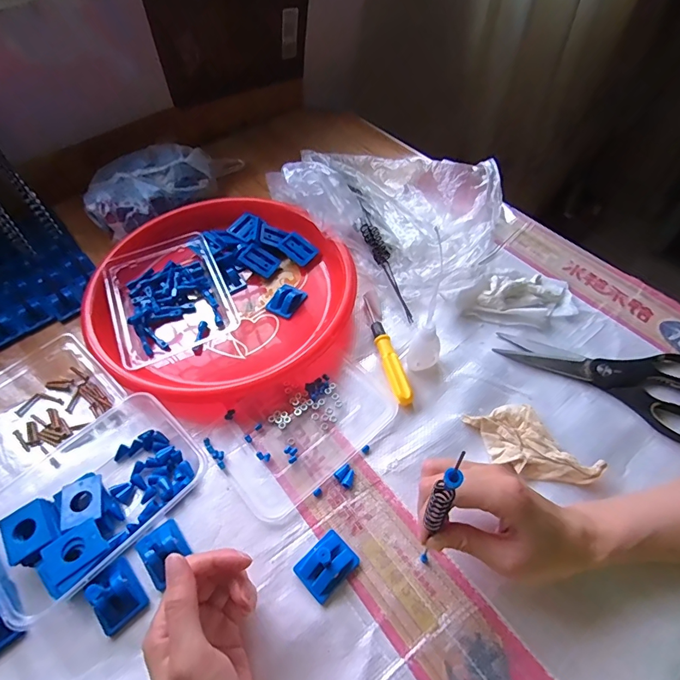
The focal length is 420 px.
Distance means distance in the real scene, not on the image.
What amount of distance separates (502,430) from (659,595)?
16.0 cm

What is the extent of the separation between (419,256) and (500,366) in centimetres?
15.6

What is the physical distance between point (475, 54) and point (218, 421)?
1.09 m

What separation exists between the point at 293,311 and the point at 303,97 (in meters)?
0.53

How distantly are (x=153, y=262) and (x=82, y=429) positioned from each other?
0.701 ft

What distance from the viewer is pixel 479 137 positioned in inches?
49.73

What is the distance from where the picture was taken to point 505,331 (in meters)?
0.47

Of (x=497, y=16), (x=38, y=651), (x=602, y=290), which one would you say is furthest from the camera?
(x=497, y=16)

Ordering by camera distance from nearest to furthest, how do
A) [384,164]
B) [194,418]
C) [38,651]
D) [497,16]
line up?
[38,651]
[194,418]
[384,164]
[497,16]

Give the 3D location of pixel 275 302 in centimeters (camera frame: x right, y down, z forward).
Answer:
(-7.5, -4.3, 49.4)

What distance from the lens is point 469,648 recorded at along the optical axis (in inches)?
12.05

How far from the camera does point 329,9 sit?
0.70 meters

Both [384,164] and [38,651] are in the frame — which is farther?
[384,164]

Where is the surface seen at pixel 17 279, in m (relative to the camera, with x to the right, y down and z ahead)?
(-0.395, -0.074, 0.520)

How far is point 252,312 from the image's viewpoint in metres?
0.50

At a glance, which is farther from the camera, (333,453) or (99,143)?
(99,143)

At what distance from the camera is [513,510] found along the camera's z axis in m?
0.28

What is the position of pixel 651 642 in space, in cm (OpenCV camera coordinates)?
(22.7, 21.9, 30.8)

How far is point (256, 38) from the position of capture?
667 mm

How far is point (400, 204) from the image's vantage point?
546 mm

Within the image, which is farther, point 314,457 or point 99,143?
point 99,143

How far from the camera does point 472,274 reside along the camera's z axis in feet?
1.62

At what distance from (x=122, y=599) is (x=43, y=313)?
344 mm
